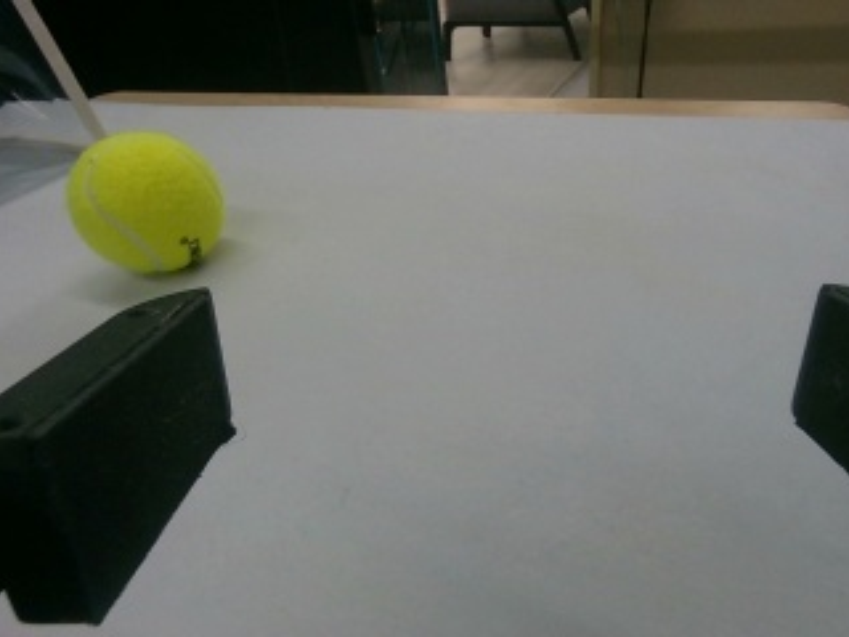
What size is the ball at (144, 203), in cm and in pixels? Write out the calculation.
Actual span ≈ 6.3 cm
Endpoints: (137, 131), (151, 270)
Span in the image = √((151 − 137)² + (270 − 131)²) = 140 px
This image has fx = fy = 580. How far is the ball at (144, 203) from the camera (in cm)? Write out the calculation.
Depth = focal length × actual span / span in the image = 580 × 6.3 / 140 = 26.1 cm
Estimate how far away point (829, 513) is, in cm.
14.7
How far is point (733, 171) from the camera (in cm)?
30.7
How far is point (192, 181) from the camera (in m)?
0.26
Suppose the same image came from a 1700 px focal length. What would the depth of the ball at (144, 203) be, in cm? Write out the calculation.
Depth = focal length × actual span / span in the image = 1700 × 6.3 / 140 = 76.5 cm
